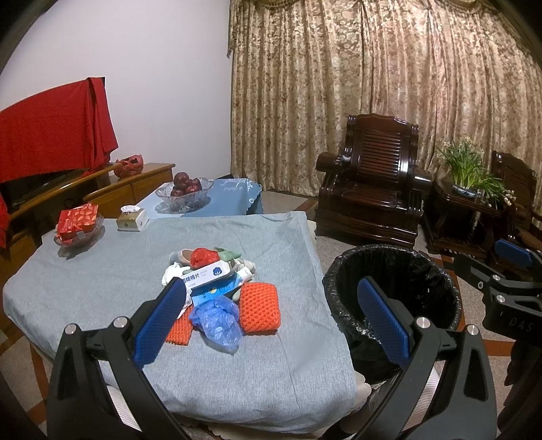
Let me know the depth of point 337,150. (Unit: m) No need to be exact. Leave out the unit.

2.08

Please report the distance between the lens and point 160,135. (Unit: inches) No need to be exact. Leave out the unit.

69

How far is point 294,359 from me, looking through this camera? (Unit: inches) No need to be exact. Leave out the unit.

11

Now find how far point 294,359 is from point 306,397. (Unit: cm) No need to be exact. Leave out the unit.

7

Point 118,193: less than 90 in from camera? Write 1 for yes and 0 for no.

1

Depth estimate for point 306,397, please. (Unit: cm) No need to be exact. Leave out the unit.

22

